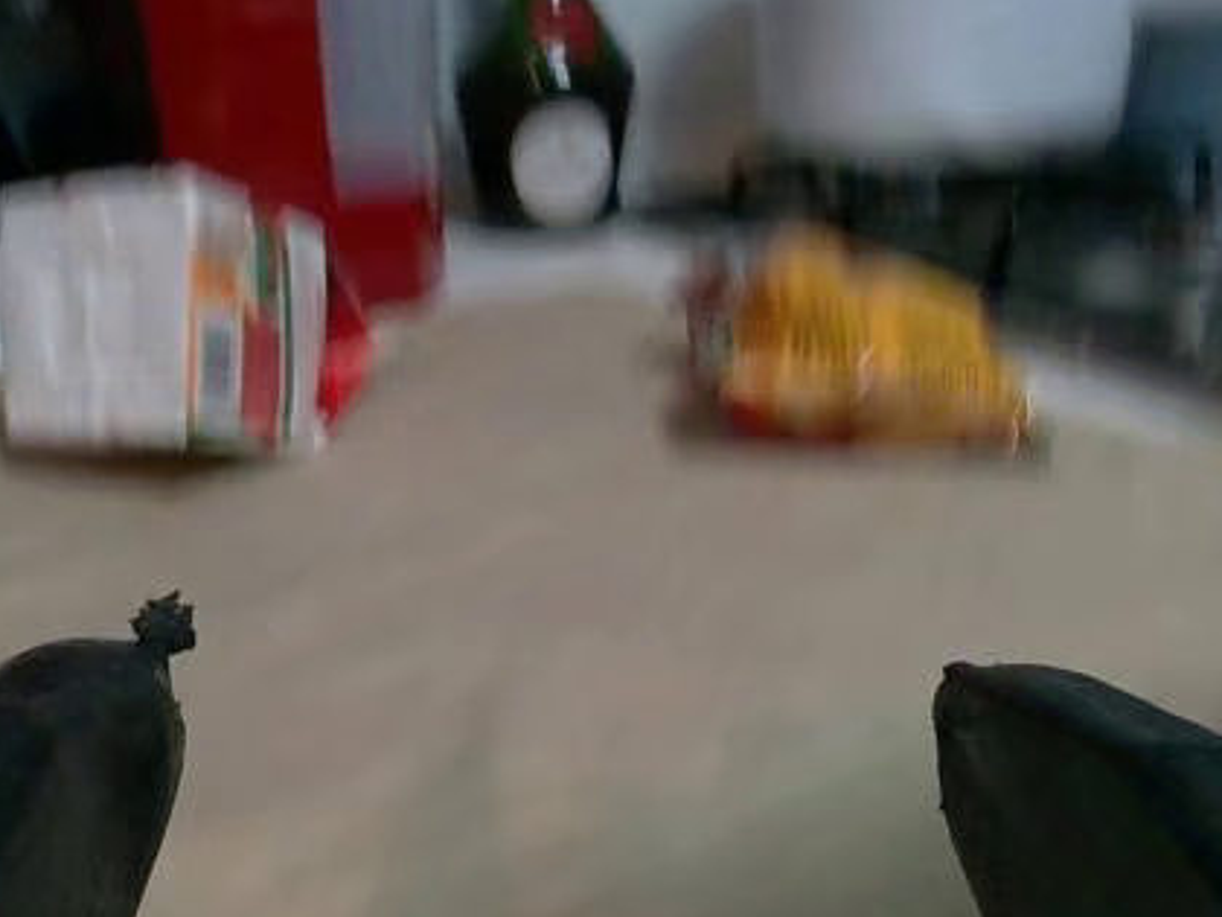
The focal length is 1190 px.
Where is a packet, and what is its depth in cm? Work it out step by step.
Position in the image: (862, 347)
Edge pixels: (690, 331), (995, 338)
Span in pixels = √((995 − 690)² + (338 − 331)²) = 305 px
Physical span ≈ 8.7 cm
Depth = focal length × physical span ÷ span in pixels = 1190 × 8.7 ÷ 305 = 33.9 cm
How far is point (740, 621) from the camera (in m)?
0.256
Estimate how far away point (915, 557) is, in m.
0.280
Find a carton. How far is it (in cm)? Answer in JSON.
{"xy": [149, 312], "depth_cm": 32.1}
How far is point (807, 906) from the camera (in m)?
0.219
